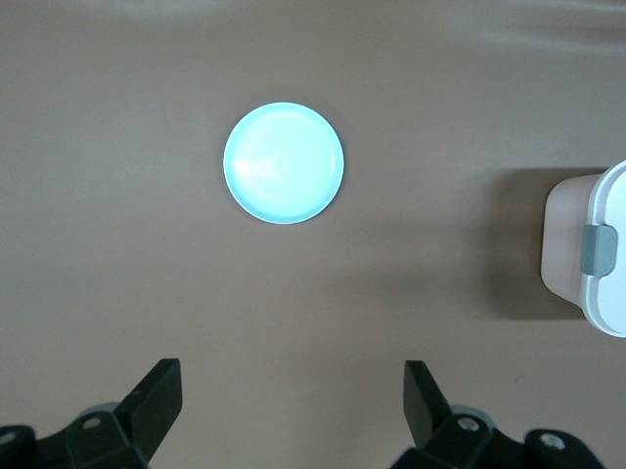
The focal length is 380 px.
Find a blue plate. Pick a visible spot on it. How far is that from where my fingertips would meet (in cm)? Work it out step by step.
Where the fingertips would meet: pixel (292, 381), depth ~ 16.4 cm
Blue plate: pixel (284, 153), depth ~ 59.4 cm
Forward = object depth - fingertip depth = 59.4 - 16.4 = 43.0 cm
Right of the fingertips ~ -4.0 cm
Down from the fingertips ~ -19.5 cm
Distance = sqrt(forward**2 + right**2 + down**2) = sqrt(43.0**2 + (-4.0)**2 + (-19.5)**2) = 47.4 cm
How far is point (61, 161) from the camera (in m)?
0.590
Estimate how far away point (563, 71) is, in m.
0.600
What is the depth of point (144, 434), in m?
0.120
